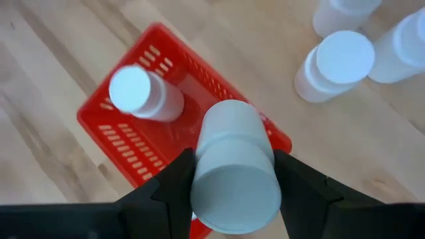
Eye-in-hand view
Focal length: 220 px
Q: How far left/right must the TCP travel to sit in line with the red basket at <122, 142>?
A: left: 9.6 cm
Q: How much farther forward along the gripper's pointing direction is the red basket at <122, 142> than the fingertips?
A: about 8.6 cm
